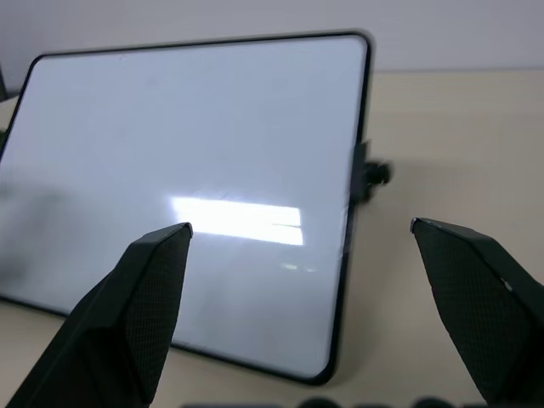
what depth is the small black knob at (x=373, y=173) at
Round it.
Roughly 0.19 m.
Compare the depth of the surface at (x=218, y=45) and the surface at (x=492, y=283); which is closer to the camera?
The surface at (x=492, y=283).
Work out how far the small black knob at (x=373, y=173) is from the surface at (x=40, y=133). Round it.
Roughly 0.25 m.
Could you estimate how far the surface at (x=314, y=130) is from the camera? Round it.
Roughly 0.20 m.
